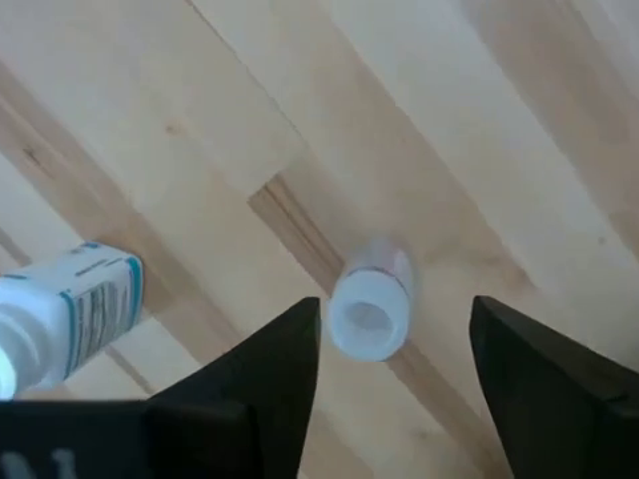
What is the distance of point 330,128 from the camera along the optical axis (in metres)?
0.199

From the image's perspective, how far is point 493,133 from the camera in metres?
0.184

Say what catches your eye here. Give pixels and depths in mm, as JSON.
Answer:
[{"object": "small translucent bottle", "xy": [369, 310], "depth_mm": 147}]

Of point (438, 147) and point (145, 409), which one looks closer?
point (145, 409)

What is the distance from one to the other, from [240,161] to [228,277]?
0.062 meters

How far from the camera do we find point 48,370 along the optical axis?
182 mm

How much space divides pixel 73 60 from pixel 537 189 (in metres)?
0.226

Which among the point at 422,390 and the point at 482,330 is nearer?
the point at 482,330

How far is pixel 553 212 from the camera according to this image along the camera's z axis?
0.614 feet

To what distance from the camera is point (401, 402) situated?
0.762 ft

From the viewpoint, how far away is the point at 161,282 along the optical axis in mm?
242

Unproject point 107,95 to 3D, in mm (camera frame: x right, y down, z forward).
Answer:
(-102, -70, 218)

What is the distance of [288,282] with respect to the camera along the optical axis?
0.226m

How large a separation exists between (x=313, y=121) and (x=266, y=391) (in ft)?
0.513

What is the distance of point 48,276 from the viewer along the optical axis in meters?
0.196

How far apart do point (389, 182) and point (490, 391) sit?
0.411 ft

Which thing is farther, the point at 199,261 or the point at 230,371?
the point at 199,261

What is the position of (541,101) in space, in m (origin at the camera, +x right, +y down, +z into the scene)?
(0.095, -0.059, 0.176)
